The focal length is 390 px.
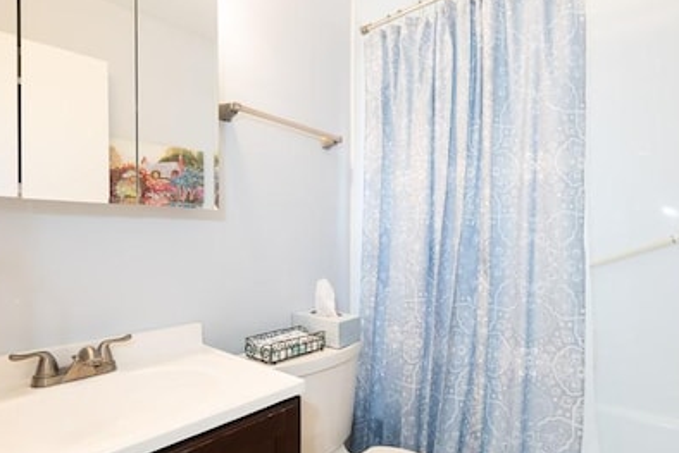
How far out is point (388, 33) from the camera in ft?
5.27

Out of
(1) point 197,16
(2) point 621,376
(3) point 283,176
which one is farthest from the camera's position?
(2) point 621,376

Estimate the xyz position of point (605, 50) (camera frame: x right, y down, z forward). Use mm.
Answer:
(1251, -812, 1810)

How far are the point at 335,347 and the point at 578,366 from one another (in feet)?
2.39

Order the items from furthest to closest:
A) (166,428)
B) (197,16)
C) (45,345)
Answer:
1. (197,16)
2. (45,345)
3. (166,428)

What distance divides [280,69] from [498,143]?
0.80 meters

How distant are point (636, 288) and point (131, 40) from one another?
83.8 inches

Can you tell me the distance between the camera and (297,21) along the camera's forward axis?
1504 mm

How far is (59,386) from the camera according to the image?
0.88m

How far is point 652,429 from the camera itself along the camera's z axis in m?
1.57

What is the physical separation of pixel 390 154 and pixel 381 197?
0.17m

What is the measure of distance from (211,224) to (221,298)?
23 centimetres

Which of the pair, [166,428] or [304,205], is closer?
[166,428]

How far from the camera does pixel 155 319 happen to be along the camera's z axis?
109 centimetres

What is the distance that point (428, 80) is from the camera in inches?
56.9

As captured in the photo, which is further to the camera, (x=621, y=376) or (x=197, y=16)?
(x=621, y=376)

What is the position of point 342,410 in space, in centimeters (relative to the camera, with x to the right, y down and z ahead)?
(1, 61, 127)

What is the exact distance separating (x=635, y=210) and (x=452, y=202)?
3.35 ft

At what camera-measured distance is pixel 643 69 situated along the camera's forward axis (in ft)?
5.62

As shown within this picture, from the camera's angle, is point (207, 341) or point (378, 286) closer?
point (207, 341)

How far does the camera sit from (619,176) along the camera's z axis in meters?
1.76

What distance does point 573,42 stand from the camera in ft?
3.74

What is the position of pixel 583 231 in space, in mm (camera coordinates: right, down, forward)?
(711, 19, 1098)
